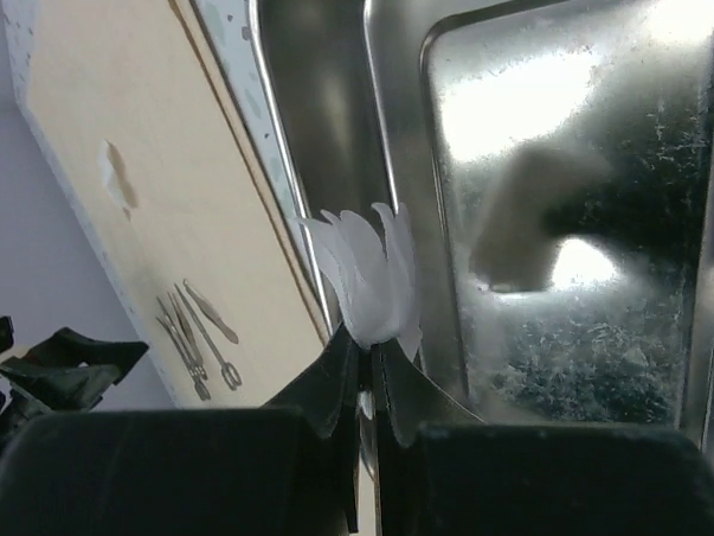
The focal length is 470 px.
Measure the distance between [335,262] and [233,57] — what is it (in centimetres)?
17.5

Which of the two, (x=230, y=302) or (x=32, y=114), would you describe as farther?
(x=32, y=114)

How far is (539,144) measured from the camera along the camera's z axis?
0.141 meters

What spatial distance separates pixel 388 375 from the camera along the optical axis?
0.315 feet

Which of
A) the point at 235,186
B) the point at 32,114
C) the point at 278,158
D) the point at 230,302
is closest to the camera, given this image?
the point at 278,158

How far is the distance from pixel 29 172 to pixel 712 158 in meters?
1.062

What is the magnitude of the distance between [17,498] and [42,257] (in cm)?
102.5

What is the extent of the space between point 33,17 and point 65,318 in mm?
565

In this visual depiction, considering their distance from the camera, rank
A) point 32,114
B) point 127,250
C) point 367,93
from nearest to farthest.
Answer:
point 367,93, point 127,250, point 32,114

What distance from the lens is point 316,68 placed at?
0.536ft

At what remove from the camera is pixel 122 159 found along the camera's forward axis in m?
0.472

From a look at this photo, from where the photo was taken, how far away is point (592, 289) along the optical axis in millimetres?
146

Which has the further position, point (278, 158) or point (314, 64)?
point (278, 158)

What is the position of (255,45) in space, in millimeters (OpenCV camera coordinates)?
(-33, -72, 152)

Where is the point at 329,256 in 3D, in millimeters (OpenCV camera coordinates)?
(-8, -3, 133)

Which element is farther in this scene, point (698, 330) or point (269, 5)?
point (269, 5)

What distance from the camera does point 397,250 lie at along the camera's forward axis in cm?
13.1

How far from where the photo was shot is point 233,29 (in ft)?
0.791

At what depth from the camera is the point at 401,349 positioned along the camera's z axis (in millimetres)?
114

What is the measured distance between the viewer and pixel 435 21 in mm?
151

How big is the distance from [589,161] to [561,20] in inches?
1.51

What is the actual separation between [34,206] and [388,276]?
3.233 ft

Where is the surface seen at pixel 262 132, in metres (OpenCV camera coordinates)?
(-0.052, -0.075, 0.260)
